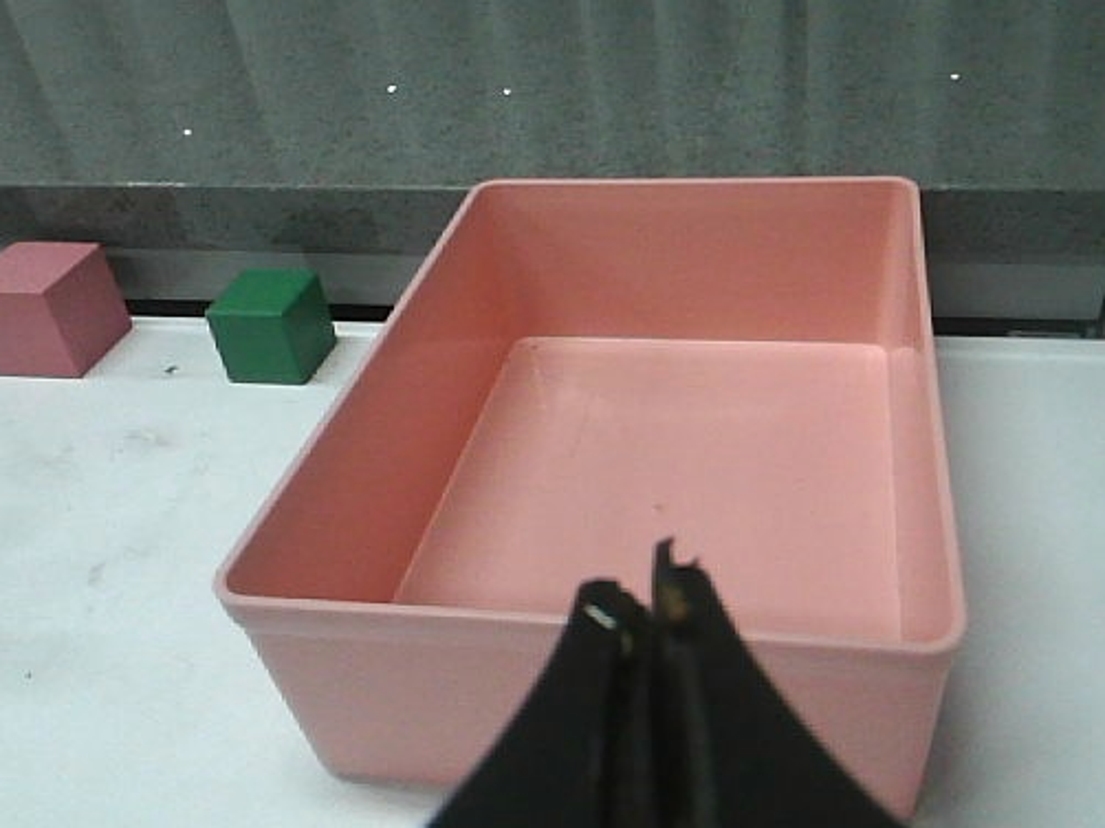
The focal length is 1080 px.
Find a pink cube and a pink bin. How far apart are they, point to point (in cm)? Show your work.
Pink cube: pixel (45, 309), depth ≈ 63.3 cm
Pink bin: pixel (617, 366), depth ≈ 61.8 cm
Offset in the image plane ≈ 33.3 cm
Depth offset = 63.3 − 61.8 = 1.5 cm
Total distance = √(offset in the image plane² + depth offset²) = √(33.3² + 1.5²) = 33.3 cm
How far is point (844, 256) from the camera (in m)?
0.587
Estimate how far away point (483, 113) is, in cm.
71.5
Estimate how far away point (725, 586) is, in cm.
47.2
